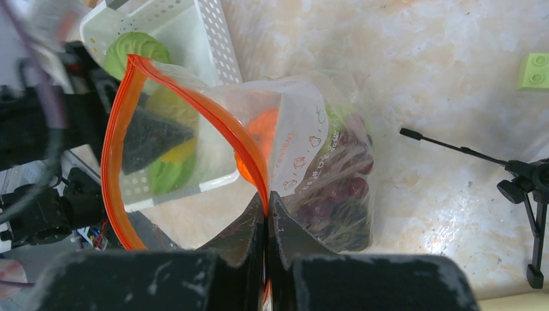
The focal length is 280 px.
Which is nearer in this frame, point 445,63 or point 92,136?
point 92,136

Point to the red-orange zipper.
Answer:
(194, 97)

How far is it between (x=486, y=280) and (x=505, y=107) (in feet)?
0.599

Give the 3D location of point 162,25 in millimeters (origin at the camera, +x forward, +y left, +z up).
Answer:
(453, 184, 215)

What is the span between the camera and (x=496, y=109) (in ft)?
0.941

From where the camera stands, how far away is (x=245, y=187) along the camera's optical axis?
40.7cm

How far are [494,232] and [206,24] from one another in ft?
1.317

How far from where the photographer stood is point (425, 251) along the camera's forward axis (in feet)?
1.044

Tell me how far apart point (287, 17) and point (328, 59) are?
0.084 metres

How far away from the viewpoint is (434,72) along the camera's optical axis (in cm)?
30.8

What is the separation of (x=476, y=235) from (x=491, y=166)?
2.96 inches

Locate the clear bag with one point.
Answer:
(311,117)

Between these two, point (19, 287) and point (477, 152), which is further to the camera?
point (19, 287)

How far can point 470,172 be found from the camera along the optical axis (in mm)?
298

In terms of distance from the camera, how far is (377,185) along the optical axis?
33.5 cm

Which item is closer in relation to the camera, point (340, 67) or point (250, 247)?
point (250, 247)

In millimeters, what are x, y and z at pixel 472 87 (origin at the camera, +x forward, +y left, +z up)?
(294, -210, 75)

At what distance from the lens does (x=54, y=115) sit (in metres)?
0.229

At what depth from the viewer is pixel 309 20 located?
0.361 metres
